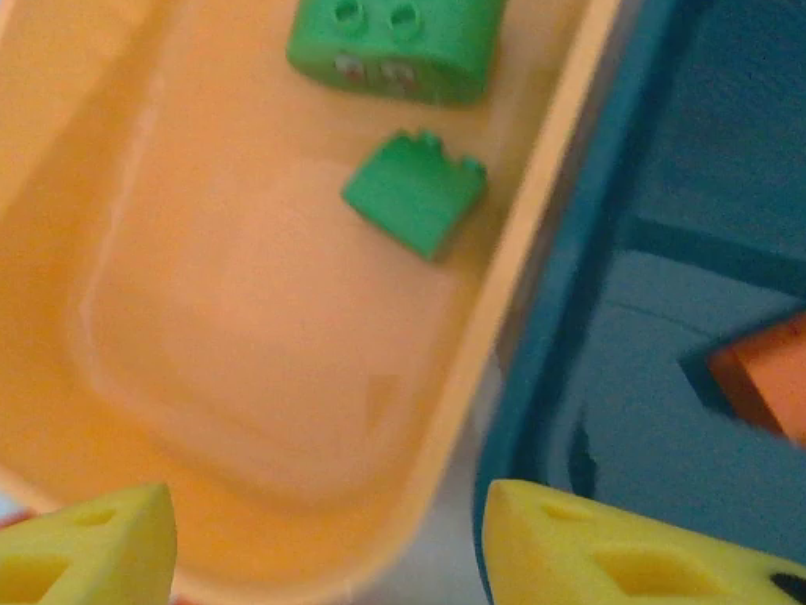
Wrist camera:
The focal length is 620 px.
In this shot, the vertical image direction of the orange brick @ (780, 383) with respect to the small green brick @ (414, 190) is down.
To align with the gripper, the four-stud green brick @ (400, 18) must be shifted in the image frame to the left.
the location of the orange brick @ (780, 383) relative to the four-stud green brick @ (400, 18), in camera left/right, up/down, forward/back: 8cm to the right, 10cm down and 3cm back
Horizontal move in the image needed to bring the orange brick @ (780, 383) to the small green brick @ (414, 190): left.
